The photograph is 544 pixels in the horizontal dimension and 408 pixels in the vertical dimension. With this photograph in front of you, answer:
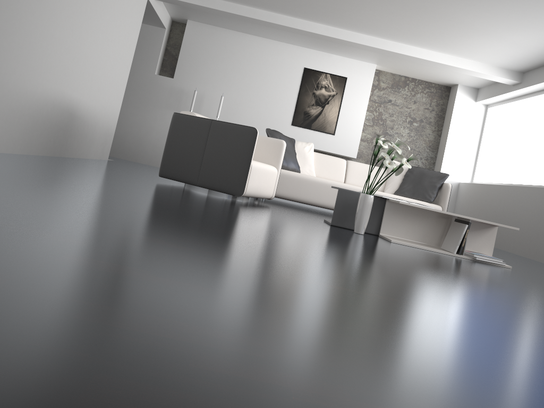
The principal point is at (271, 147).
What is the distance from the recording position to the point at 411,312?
4.40 feet

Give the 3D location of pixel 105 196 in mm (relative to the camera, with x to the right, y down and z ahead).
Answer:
(-850, 248, 2395)

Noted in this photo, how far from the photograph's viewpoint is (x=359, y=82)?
7888 millimetres

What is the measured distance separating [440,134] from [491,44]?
2.55 metres

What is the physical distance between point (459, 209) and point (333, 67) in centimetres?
313

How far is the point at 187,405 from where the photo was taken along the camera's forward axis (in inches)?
22.4

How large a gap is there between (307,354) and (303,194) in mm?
4483

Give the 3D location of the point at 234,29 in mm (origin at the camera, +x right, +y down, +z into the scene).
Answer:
(-620, -1961, 7748)

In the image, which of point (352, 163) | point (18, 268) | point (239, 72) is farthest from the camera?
point (239, 72)

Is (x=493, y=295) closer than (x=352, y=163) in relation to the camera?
Yes

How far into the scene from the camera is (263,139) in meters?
4.74

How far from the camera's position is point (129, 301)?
89 cm

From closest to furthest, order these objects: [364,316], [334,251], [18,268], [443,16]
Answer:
[18,268] < [364,316] < [334,251] < [443,16]

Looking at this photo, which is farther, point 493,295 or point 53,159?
point 53,159

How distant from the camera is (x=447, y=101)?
8.23m

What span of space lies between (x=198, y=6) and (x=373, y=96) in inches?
134

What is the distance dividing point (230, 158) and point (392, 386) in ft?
11.0

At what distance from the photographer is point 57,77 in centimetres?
420

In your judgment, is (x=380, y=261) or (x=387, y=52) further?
(x=387, y=52)

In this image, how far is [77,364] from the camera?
0.61 meters

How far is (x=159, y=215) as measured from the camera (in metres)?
2.13

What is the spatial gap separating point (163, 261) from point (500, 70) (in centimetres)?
659

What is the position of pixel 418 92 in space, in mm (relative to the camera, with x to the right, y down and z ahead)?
(2579, -978, 8213)
